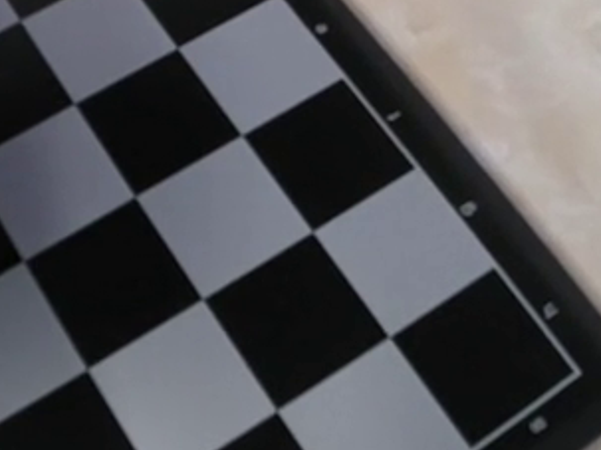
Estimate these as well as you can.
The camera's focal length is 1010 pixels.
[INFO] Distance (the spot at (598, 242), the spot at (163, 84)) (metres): 0.122
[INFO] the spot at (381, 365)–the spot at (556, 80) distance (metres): 0.105
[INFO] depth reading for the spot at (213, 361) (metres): 0.232
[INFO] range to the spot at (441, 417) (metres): 0.230
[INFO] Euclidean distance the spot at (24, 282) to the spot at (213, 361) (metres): 0.049
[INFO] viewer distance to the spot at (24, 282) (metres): 0.237
